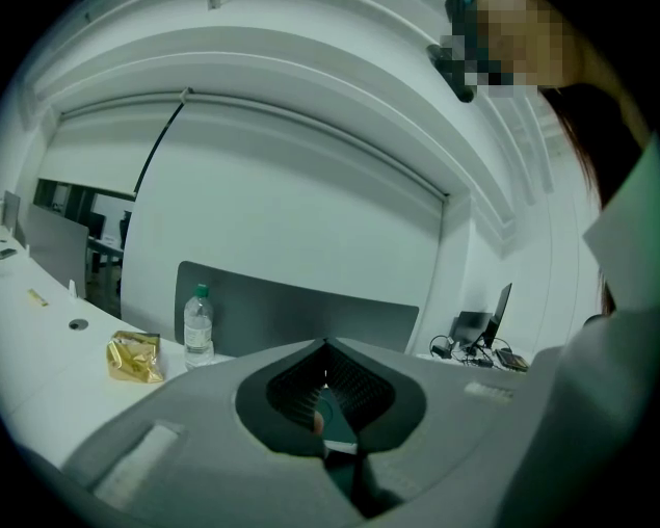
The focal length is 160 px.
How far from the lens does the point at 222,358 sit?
0.36 m

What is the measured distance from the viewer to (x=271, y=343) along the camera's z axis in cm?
40.6

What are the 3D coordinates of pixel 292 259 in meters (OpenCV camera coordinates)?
(-0.164, -0.021, 0.676)

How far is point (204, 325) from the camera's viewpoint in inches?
10.93

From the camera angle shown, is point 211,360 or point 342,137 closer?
point 211,360

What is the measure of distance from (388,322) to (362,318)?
0.12m

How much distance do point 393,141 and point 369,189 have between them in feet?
1.03

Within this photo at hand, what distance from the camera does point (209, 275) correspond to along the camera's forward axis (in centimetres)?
33.5

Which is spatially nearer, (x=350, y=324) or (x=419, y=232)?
(x=350, y=324)

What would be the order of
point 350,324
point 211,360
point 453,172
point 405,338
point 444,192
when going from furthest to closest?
point 444,192 → point 453,172 → point 405,338 → point 350,324 → point 211,360

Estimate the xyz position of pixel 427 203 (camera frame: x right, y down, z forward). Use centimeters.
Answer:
(67.5, -41.9, 94.0)

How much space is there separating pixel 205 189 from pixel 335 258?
0.67 metres

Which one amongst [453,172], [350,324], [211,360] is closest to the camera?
[211,360]

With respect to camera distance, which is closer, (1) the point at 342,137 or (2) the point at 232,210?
(2) the point at 232,210

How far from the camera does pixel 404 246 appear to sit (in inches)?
34.68

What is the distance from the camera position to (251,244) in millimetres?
615

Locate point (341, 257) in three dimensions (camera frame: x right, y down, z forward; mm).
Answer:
(55, -33, 750)

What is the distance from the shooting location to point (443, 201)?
98.9 cm

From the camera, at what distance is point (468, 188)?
81.5cm

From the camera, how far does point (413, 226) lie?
89.7 centimetres

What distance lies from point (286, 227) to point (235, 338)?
47.2 centimetres

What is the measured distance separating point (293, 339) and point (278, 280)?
0.30m

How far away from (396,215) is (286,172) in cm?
63.7
